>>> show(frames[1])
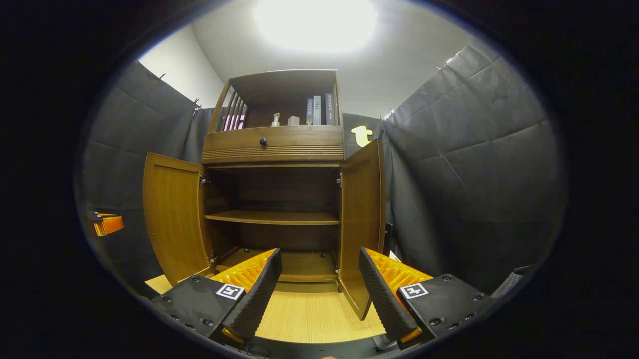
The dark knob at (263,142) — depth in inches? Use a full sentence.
As far as I can tell, the dark knob at (263,142) is 20.5 inches from the camera.
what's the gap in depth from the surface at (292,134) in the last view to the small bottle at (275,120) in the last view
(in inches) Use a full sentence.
Subtracting the depth of the surface at (292,134) in the last view from that of the small bottle at (275,120) in the last view gives 10.1 inches.
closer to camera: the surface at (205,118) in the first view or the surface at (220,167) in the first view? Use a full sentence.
Comparing how far the surface at (205,118) in the first view and the surface at (220,167) in the first view are from the camera, the nearer is the surface at (220,167) in the first view.
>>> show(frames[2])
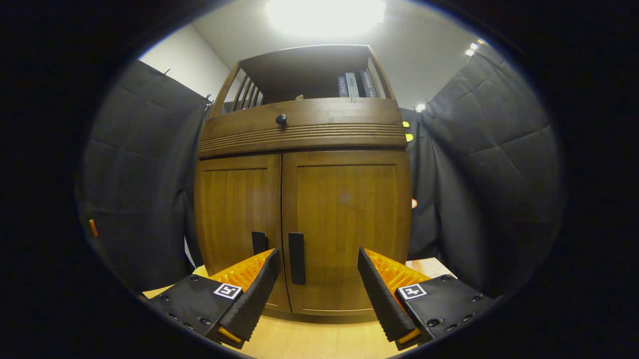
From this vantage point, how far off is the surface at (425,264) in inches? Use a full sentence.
As far as I can tell, the surface at (425,264) is 21.5 inches from the camera.
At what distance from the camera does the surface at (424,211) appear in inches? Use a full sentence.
The estimated depth of the surface at (424,211) from the camera is 38.0 inches.
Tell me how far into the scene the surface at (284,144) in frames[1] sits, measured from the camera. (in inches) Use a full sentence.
The distance from the camera to the surface at (284,144) in frames[1] is 21.3 inches.
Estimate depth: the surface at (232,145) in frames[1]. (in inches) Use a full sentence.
The camera is separated from the surface at (232,145) in frames[1] by 20.7 inches.
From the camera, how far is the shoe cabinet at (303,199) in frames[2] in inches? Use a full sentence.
The shoe cabinet at (303,199) in frames[2] is at a depth of 12.8 inches.
